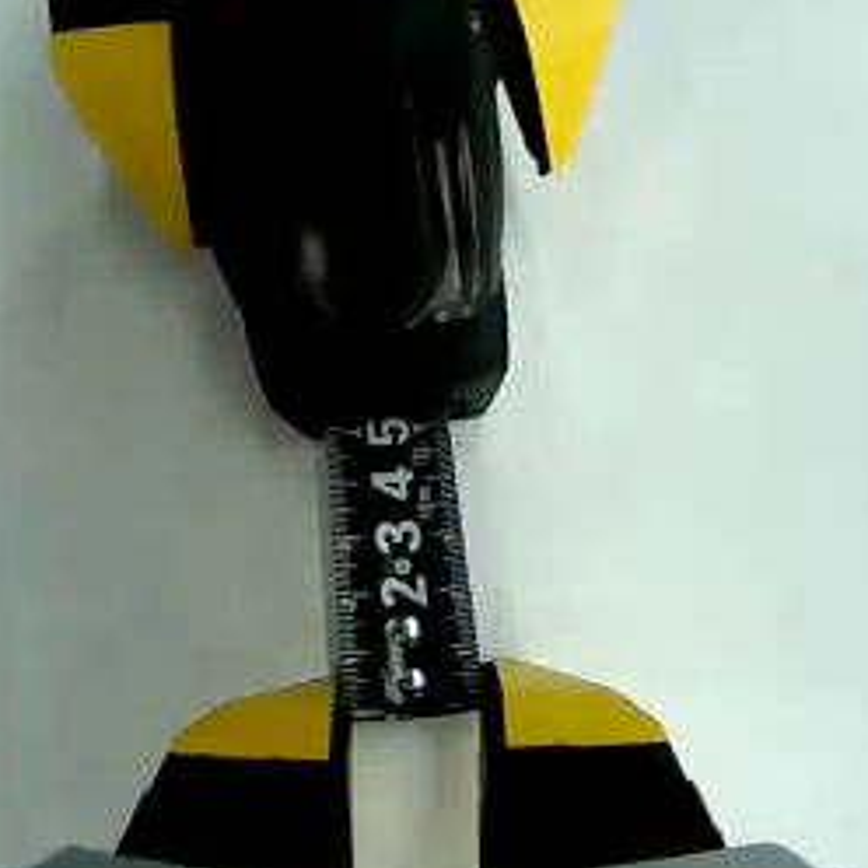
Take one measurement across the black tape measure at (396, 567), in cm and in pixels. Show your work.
True size ≈ 2.2 cm
Edge pixels: (331, 573), (463, 562)
Apparent size = √((463 − 331)² + (573 − 562)²) = 132 px
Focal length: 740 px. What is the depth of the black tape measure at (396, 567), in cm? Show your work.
Depth = focal length × true size ÷ apparent size = 740 × 2.2 ÷ 132 = 12.3 cm
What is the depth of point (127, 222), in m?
0.17
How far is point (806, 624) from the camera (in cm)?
12.2
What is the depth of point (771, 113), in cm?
17.3
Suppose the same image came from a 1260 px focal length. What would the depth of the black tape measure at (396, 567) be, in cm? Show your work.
Depth = focal length × true size ÷ apparent size = 1260 × 2.2 ÷ 132 = 21.0 cm
